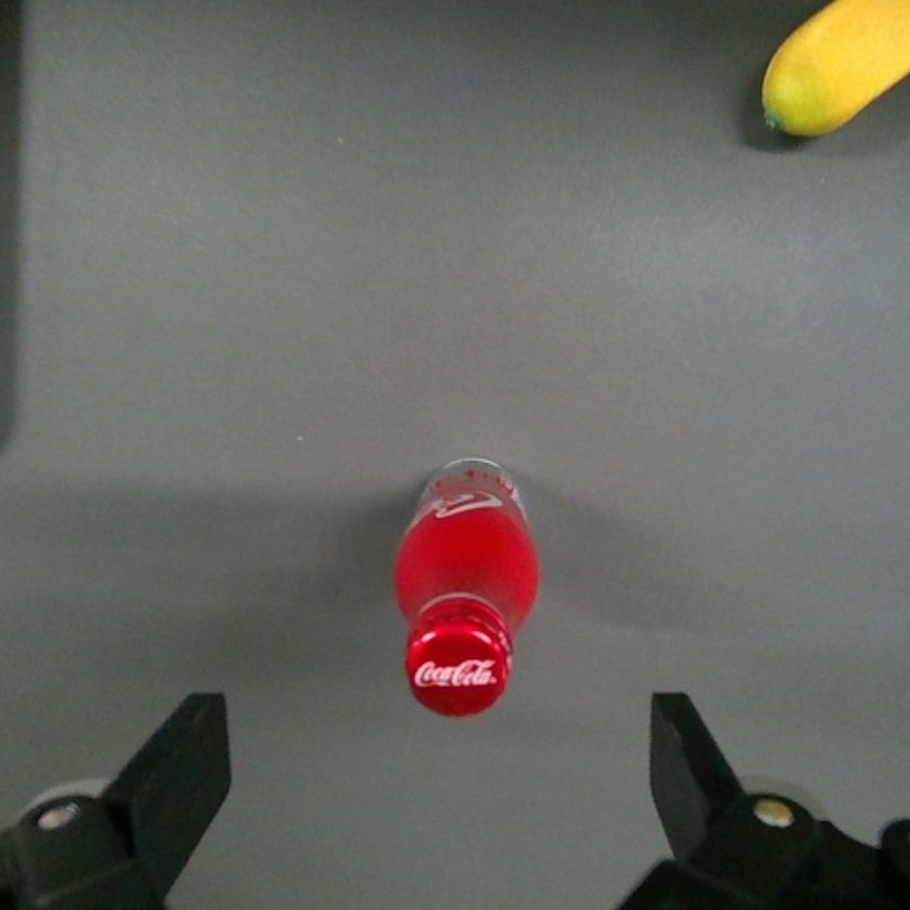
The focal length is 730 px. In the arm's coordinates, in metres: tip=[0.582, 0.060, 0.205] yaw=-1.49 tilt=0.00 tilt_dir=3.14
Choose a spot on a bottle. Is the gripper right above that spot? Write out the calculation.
Bottle: pixel (465, 573)
Going straight down, the gripper lands at: (437, 663)
Error right in the picture: about 0.007 m
Error up in the picture: about 0.011 m
Picture right, in the arm's axes = (cos(yaw), sin(yaw)) = (cos(-1.49), sin(-1.49)) = (0.081, -0.997)
Picture up, in the arm's axes = (-sin(yaw), cos(yaw)) = (0.997, 0.081)
Move = error right * picture right + error up * picture up = 0.007 * (0.081, -0.997) + 0.011 * (0.997, 0.081) = (0.012, -0.006) m
New position = tip + move = (0.582, 0.060) + (0.012, -0.006) = (0.594, 0.054) m
Length of the move = sqrt(0.012^2 + (-0.006)^2) = 0.013 m
Lined up (within 0.02 m)? 0.013 < 0.02, so yes
